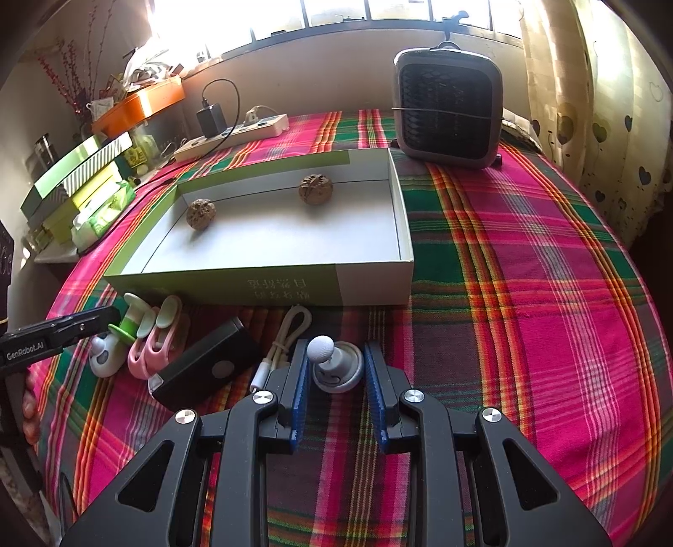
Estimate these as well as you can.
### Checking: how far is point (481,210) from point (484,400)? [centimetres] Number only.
15.9

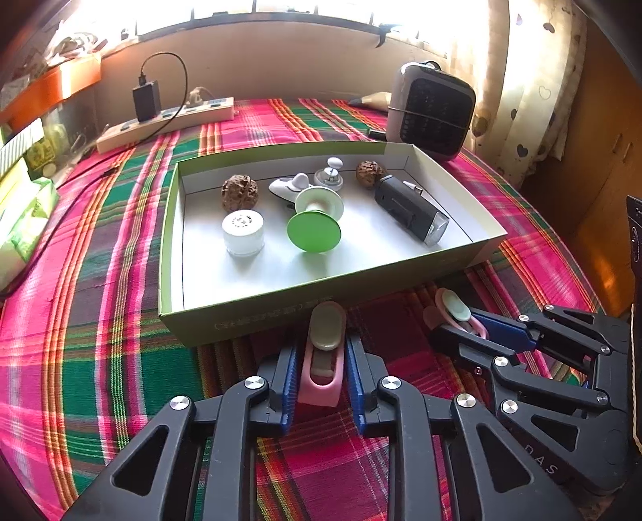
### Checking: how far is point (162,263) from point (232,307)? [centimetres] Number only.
4.4

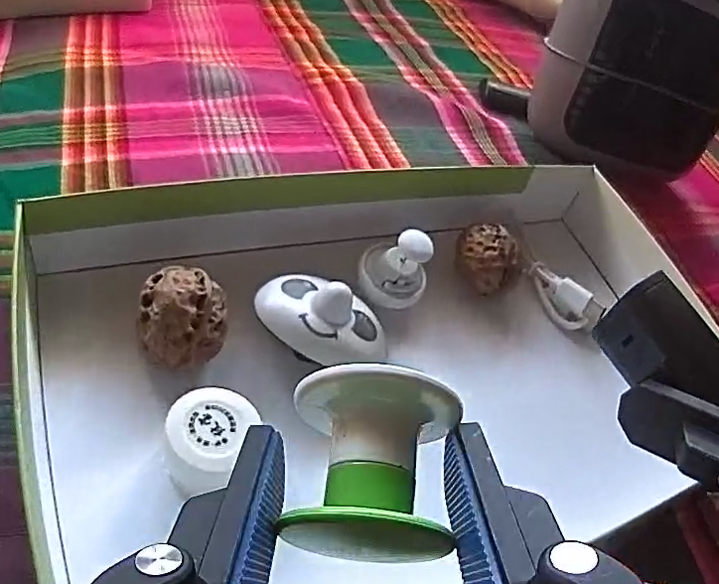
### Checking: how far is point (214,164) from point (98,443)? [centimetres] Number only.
13.4

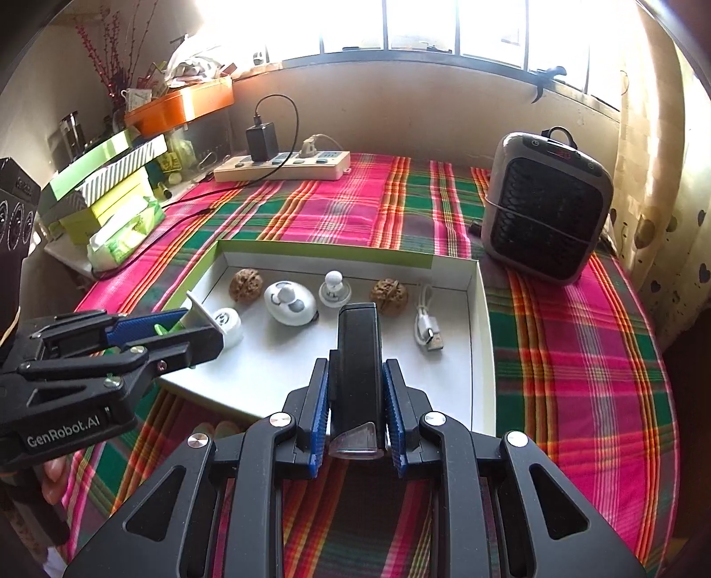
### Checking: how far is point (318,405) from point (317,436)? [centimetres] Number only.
1.4

